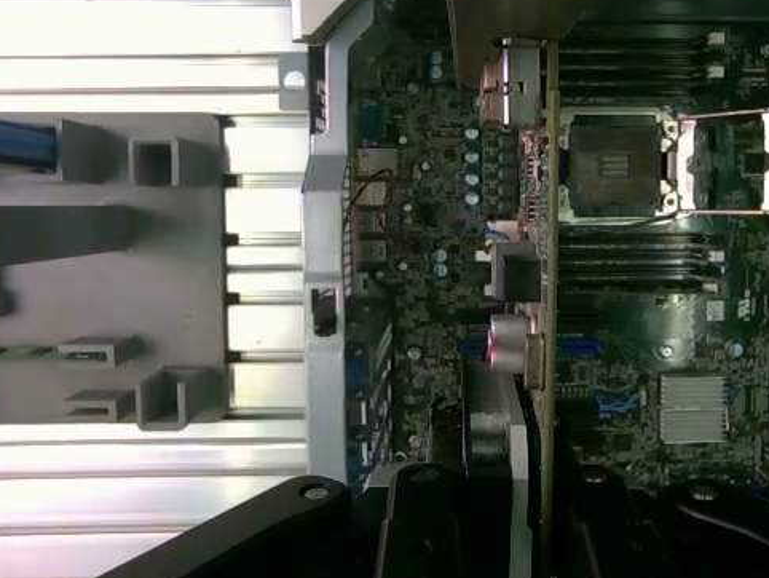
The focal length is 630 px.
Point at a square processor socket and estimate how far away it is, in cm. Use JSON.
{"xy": [615, 176], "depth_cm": 40.2}
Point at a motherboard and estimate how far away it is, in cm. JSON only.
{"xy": [691, 171], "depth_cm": 39.4}
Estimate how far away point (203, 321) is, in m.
0.42
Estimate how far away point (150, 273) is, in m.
0.41
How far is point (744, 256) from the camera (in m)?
0.41
